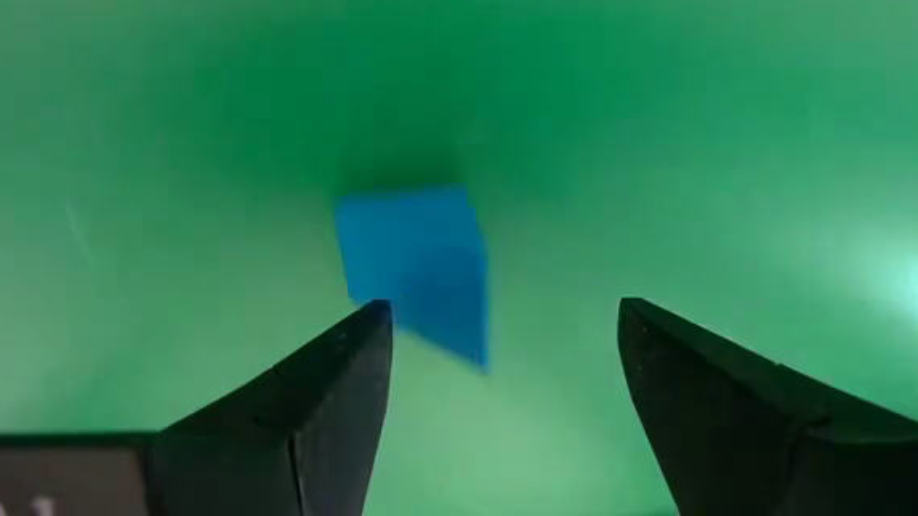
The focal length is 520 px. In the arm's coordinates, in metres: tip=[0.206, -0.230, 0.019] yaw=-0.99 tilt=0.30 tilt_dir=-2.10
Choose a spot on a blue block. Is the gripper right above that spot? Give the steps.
Blue block: pixel (415, 265)
Going straight down, the gripper lands at: (482, 253)
Gap right in the picture ≈ -0.017 m
Gap up in the picture ≈ 0.009 m (as if seen from straight overhead; perspective puts the point's pixel below the landing spot)
Picture right, in the arm's axes = (cos(yaw), sin(yaw)) = (cos(-0.99), sin(-0.99)) = (0.549, -0.836)
Picture up, in the arm's axes = (-sin(yaw), cos(yaw)) = (0.836, 0.549)
Move = gap right · picture right + gap up · picture up = -0.017 · (0.549, -0.836) + 0.009 · (0.836, 0.549) = (-0.002, 0.019) m
Target = tip + move = (0.206, -0.230) + (-0.002, 0.019) = (0.204, -0.211) m
Length of the move = √((-0.002)² + 0.019²) = 0.019 m
Lined up (within 0.02 m)? 0.019 < 0.02, so yes
